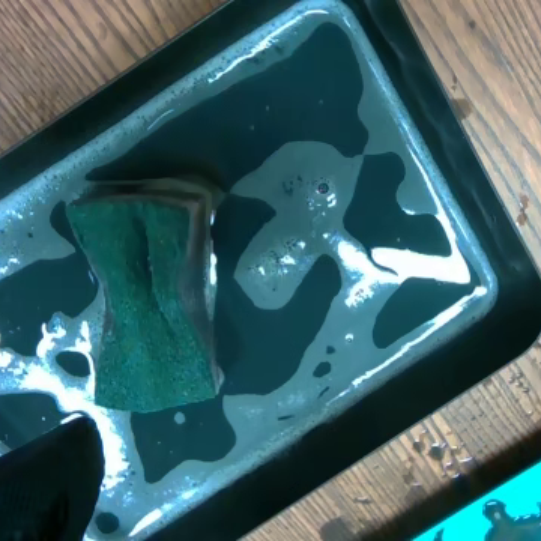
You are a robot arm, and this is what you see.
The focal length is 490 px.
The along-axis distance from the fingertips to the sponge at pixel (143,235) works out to 106 millimeters.
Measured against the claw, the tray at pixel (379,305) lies right.
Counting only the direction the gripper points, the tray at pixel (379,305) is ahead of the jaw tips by 143 millimeters.
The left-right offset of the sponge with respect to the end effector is 76 millimeters to the left.
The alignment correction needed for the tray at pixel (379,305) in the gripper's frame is 20 millimeters to the right and 51 millimeters down.
